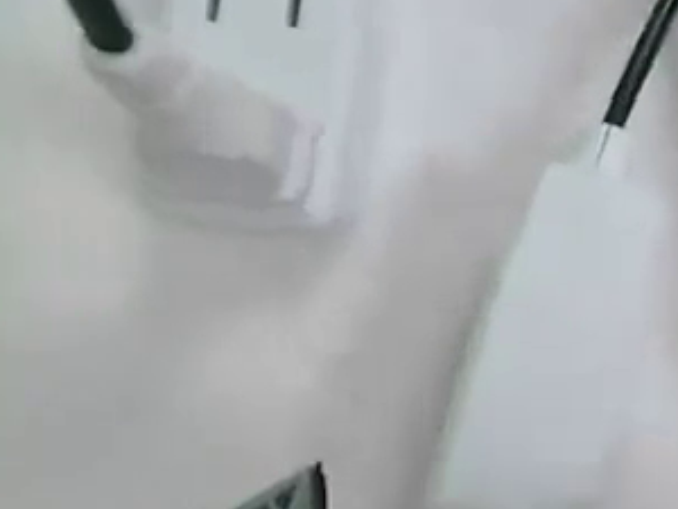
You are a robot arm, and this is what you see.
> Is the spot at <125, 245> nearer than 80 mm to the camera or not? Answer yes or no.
no
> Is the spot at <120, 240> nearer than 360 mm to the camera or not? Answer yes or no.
yes
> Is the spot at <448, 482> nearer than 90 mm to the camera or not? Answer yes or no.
no
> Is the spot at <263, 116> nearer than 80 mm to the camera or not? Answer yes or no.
no
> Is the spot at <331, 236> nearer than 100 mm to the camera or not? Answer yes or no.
no
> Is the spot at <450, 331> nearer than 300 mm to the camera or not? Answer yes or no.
yes
